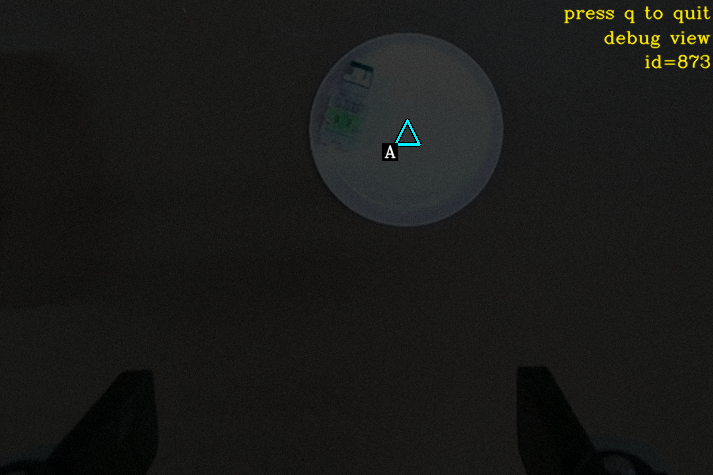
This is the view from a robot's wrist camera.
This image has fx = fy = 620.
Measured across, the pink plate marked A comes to 18.5 cm.
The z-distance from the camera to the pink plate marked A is 60.0 cm.
